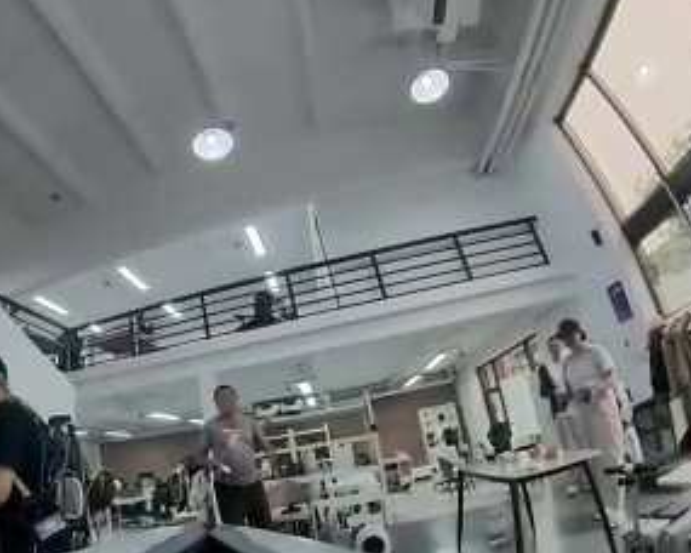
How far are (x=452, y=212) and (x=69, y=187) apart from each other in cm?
721.3

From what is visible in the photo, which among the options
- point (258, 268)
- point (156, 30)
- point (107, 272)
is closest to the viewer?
point (156, 30)

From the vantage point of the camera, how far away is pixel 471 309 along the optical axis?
5.58 m

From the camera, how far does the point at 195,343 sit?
511.9 centimetres

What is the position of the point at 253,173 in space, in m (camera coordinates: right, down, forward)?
(-1.612, -1.953, 6.740)

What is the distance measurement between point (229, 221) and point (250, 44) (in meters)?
2.97

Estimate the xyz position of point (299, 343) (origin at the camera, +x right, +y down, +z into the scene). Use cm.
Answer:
(-63.7, 95.1, 526.6)

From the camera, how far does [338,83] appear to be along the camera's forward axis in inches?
234.92

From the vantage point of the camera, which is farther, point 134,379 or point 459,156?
point 459,156

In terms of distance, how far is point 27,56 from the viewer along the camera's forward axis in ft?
12.60

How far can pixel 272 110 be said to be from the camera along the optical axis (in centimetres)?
619.8

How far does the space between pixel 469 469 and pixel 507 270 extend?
12.592 ft

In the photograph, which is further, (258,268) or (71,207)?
(258,268)

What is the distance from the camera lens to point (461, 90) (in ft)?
20.96

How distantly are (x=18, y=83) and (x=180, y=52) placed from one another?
2.62 m

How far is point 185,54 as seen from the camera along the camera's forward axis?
5.00 metres

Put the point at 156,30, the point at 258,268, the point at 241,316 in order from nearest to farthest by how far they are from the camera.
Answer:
the point at 156,30 → the point at 241,316 → the point at 258,268

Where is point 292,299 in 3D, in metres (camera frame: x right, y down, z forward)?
(-0.792, 0.338, 5.608)

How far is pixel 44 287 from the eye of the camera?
6214 millimetres

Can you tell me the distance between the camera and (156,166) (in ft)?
21.20

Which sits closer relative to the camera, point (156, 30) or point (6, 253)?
point (156, 30)

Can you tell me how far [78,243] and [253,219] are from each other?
3.77 metres

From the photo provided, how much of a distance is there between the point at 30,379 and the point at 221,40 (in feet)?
17.04
